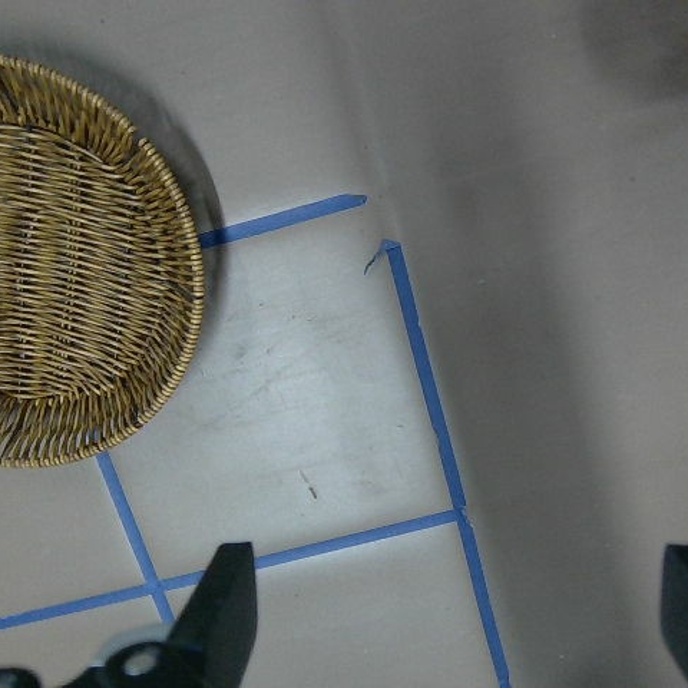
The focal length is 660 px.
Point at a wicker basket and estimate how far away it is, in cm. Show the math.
Pixel: (59, 215)
Endpoints: (65, 78), (65, 462)
Size in the image = 462 - 78 = 384 px
True size ≈ 23.5 cm
Depth = focal length × true size / size in the image = 660 × 23.5 / 384 = 40.4 cm
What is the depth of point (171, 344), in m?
0.428
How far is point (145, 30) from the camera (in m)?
0.403
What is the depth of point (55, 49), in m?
0.405
